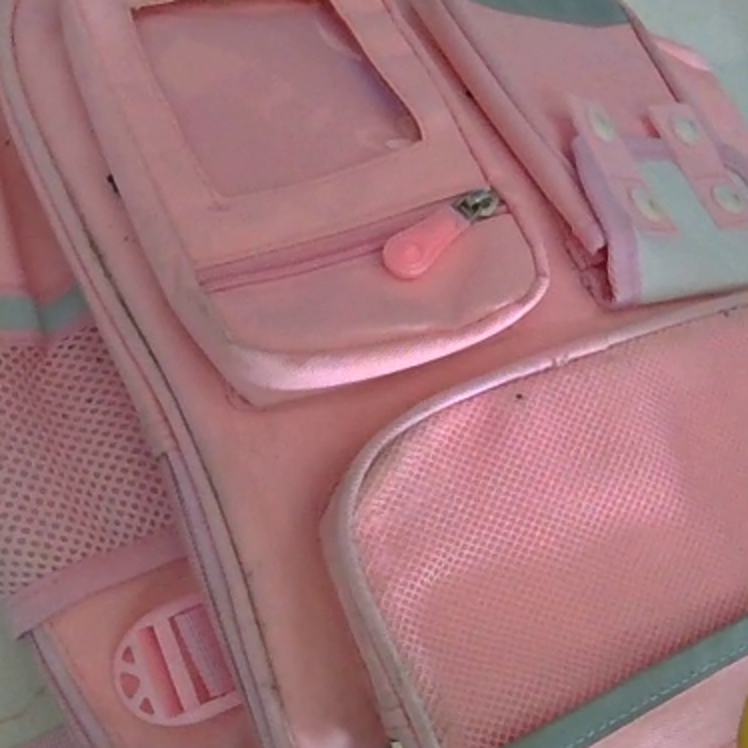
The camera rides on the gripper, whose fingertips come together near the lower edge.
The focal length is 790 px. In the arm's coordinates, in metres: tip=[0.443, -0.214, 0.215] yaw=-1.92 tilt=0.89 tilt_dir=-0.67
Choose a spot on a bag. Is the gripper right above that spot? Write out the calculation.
Bag: at (407, 427)
Going straight down, the gripper lands at: (164, 727)
Error right in the picture ≈ 0.049 m
Error up in the picture ≈ 0.072 m
Picture right, in the arm's axes = (cos(yaw), sin(yaw)) = (cos(-1.92), sin(-1.92)) = (-0.342, -0.940)
Picture up, in the arm's axes = (-sin(yaw), cos(yaw)) = (0.940, -0.342)
Move = error right · picture right + error up · picture up = 0.049 · (-0.342, -0.940) + 0.072 · (0.940, -0.342) = (0.051, -0.071) m
Goal = tip + move = (0.443, -0.214) + (0.051, -0.071) = (0.494, -0.285) m
Distance to move = √(0.051² + (-0.071)²) = 0.087 m
Lined up (within 0.02 m)? 0.087 ≥ 0.02, so no
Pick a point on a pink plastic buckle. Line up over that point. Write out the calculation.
Pink plastic buckle: at (173, 673)
Going straight down, the gripper lands at: (164, 727)
Error right in the picture ≈ 0.000 m
Error up in the picture ≈ 0.014 m
Picture right, in the arm's axes = (cos(yaw), sin(yaw)) = (cos(-1.92), sin(-1.92)) = (-0.342, -0.940)
Picture up, in the arm's axes = (-sin(yaw), cos(yaw)) = (0.940, -0.342)
Move = error right · picture right + error up · picture up = 0.000 · (-0.342, -0.940) + 0.014 · (0.940, -0.342) = (0.013, -0.005) m
Goal = tip + move = (0.443, -0.214) + (0.013, -0.005) = (0.456, -0.219) m
Distance to move = √(0.013² + (-0.005)²) = 0.014 m
Lined up already (within 0.02 m)? 0.014 < 0.02, so yes
